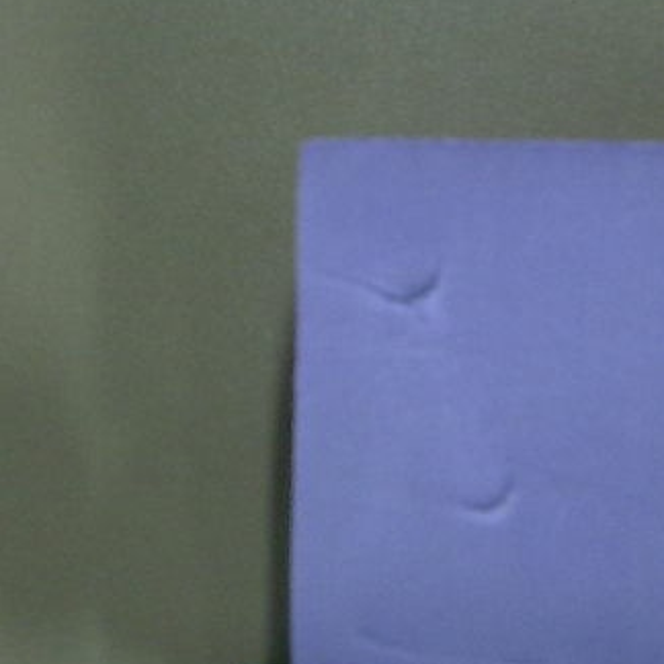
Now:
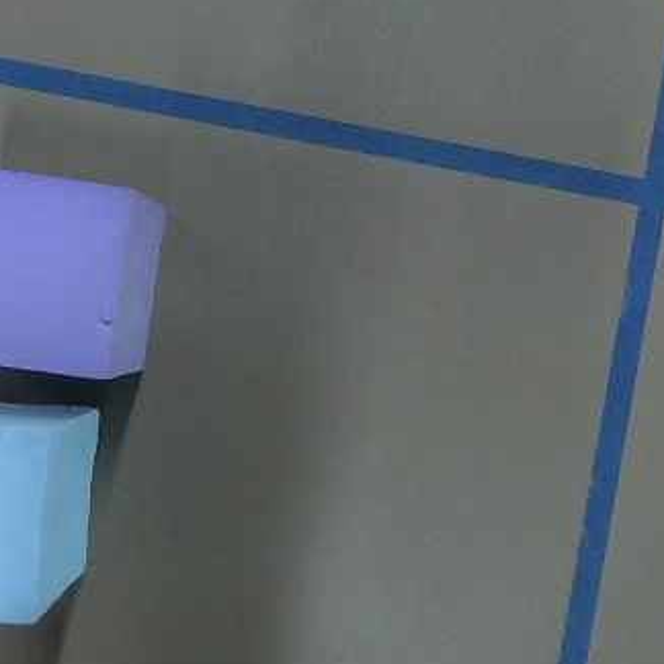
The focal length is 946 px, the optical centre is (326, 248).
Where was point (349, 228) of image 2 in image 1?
out of view
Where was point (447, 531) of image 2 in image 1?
out of view
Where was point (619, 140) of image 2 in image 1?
out of view
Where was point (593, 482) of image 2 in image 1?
out of view
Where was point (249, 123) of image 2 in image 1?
out of view
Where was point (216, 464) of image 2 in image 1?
out of view
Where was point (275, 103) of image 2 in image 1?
out of view
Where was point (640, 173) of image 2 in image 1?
out of view
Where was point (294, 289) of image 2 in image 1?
out of view
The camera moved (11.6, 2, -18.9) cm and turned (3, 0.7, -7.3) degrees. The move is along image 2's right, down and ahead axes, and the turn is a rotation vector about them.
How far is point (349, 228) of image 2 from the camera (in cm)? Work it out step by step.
In image 1: out of view, so can't triangulate
Estimated depth ≈ 35.3 cm
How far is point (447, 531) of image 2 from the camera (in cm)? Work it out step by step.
In image 1: out of view, so can't triangulate
Estimated depth ≈ 34.6 cm
